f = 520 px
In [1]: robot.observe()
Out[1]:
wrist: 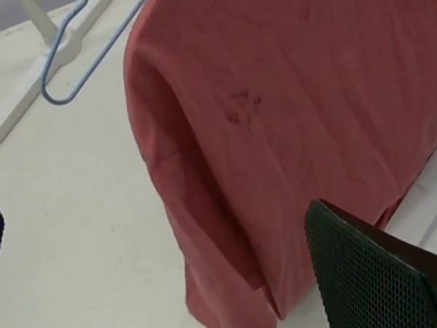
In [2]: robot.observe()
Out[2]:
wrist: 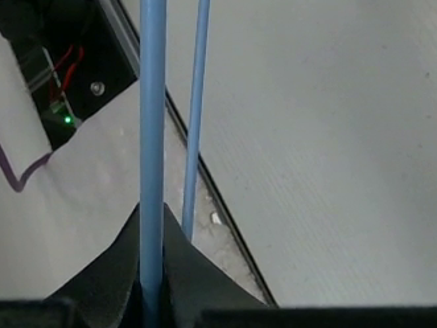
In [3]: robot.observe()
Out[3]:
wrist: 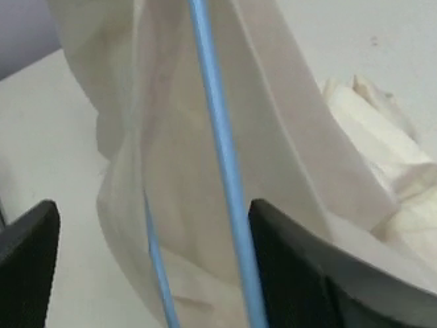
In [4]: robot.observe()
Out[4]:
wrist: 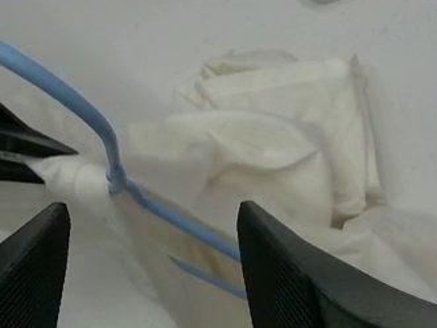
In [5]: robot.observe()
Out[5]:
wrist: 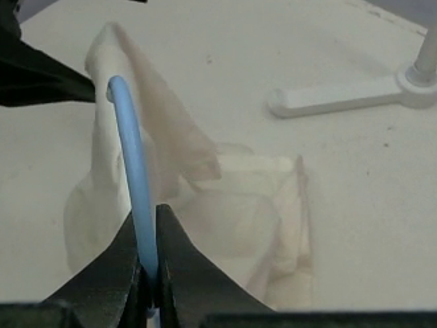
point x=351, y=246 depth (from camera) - 565 mm.
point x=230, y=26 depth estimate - 778 mm.
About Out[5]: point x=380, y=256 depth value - 558 mm.
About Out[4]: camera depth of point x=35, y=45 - 593 mm.
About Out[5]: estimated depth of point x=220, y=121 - 673 mm.
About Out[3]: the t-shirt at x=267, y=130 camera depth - 177 mm.
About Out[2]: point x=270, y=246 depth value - 404 mm.
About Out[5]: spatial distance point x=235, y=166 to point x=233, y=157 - 13 mm.
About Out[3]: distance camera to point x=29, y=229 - 118 mm.
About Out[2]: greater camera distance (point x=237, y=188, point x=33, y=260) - Point x=33, y=260.
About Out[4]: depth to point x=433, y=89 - 466 mm.
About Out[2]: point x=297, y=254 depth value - 395 mm.
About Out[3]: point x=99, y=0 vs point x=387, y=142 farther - Point x=387, y=142.
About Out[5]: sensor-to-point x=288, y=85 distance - 702 mm.
